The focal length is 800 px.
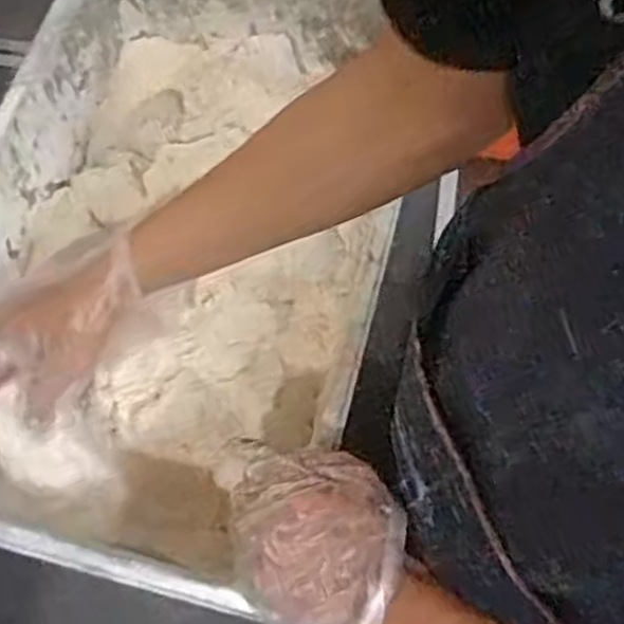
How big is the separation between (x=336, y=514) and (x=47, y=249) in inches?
14.87

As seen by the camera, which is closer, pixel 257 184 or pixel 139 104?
pixel 257 184

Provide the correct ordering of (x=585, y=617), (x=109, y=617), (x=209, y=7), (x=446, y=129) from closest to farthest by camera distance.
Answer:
(x=585, y=617), (x=446, y=129), (x=109, y=617), (x=209, y=7)

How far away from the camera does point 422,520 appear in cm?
47.9

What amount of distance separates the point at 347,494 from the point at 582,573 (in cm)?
14.1

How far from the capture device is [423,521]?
0.477 meters

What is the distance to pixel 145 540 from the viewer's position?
644mm

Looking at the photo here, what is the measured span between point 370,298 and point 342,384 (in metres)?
0.065

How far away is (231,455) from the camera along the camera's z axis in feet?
2.039

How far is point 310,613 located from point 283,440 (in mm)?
175

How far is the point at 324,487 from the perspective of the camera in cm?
45.9

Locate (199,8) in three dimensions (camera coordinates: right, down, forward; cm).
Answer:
(-10.7, -28.7, 75.3)

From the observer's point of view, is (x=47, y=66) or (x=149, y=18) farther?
(x=149, y=18)

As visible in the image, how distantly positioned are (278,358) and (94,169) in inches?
10.15

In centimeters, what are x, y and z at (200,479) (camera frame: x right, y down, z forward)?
(-9.1, 13.6, 64.3)

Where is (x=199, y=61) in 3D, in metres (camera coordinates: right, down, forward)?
(-0.107, -0.236, 0.750)

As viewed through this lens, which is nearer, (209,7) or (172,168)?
(172,168)

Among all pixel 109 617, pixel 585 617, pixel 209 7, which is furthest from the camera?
pixel 209 7

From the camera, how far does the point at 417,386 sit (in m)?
0.446

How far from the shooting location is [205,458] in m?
0.644

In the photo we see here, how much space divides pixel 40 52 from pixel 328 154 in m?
0.329

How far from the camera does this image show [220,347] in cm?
62.8

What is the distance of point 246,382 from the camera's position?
63.4 cm
